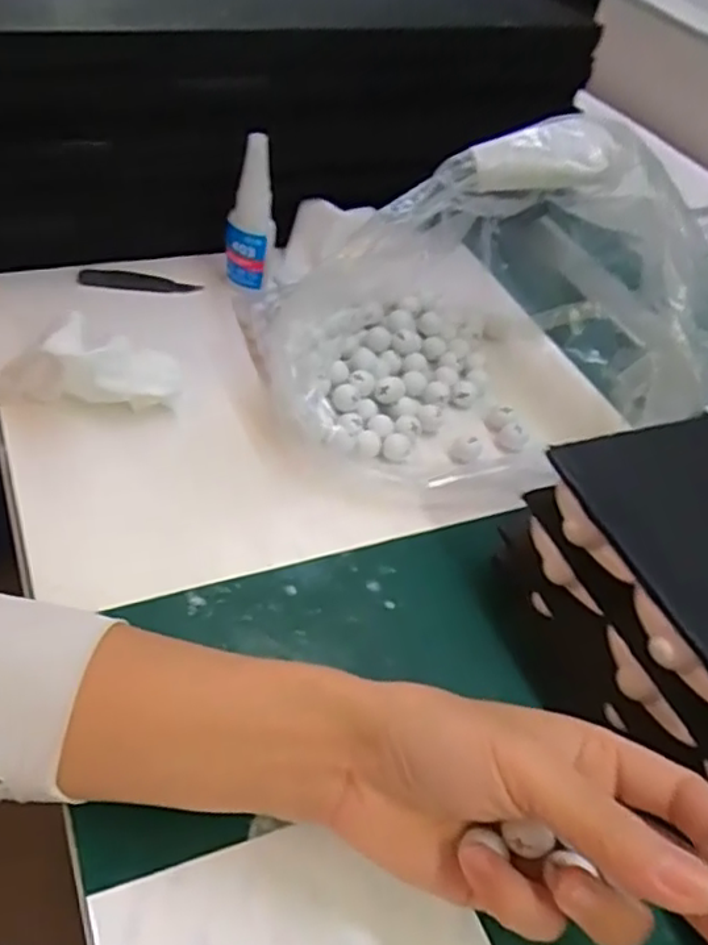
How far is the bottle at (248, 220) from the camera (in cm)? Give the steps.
Opposite edges: (250, 133), (250, 290)
Actual span ≈ 10.5 cm
Apparent span = 290 - 133 = 157 px
Focal length ≈ 740 px
Depth = focal length × actual span / apparent span = 740 × 10.5 / 157 = 49.5 cm
